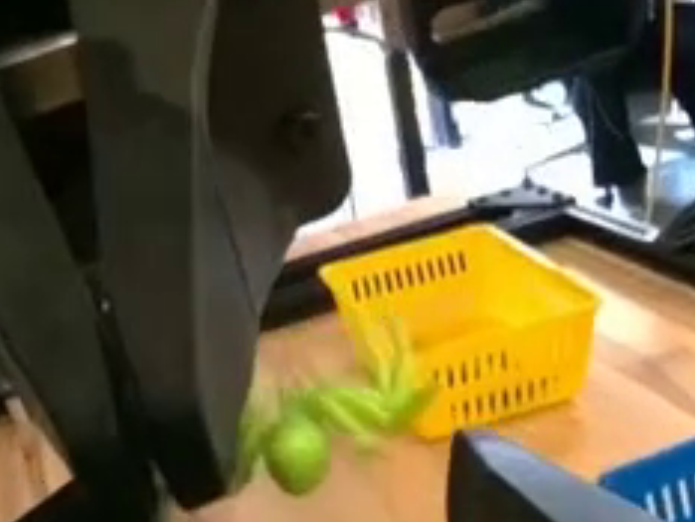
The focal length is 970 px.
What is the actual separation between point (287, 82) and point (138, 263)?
5.6cm

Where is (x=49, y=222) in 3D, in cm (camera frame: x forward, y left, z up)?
(8.7, 2.8, 0.4)

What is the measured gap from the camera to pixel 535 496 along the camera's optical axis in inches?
3.48

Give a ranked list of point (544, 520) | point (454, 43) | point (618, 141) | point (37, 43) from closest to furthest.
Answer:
1. point (544, 520)
2. point (37, 43)
3. point (454, 43)
4. point (618, 141)

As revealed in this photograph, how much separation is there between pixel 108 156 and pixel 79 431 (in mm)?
30

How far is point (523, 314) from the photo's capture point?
1.907 ft

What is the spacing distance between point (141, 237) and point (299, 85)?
55 millimetres

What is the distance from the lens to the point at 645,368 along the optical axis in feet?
1.781

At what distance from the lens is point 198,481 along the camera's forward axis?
0.075 meters

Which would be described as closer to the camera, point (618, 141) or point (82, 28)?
point (82, 28)

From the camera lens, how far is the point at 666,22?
2.617m

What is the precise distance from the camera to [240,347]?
0.310ft

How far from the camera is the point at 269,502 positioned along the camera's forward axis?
47.7 centimetres

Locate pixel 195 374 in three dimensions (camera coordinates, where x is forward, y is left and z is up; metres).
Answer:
(0.075, 0.012, -0.009)

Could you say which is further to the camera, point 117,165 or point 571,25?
point 571,25

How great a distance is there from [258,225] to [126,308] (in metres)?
0.053

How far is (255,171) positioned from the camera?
0.136 metres
